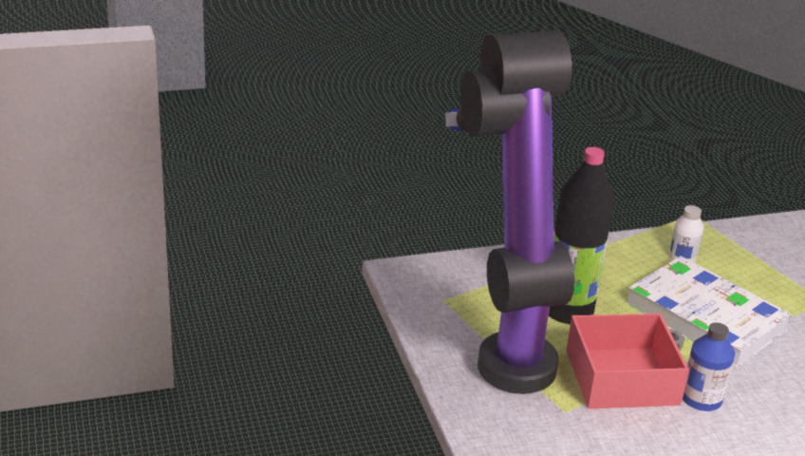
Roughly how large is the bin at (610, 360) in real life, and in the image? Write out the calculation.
Physical size ≈ 17.5 cm
Opposite edges: (571, 362), (683, 358)
Size in the image = sqrt((683 - 571)^2 + (362 - 358)^2) = 112 px
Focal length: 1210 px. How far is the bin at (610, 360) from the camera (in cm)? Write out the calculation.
Distance = focal length * physical size / size in the image = 1210 * 17.5 / 112 = 189.1 cm
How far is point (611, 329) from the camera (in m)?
1.972
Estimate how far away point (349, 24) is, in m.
4.963
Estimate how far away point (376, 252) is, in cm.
355.3
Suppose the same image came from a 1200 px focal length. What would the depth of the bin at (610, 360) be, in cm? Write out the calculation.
Distance = focal length * physical size / size in the image = 1200 * 17.5 / 112 = 187.5 cm
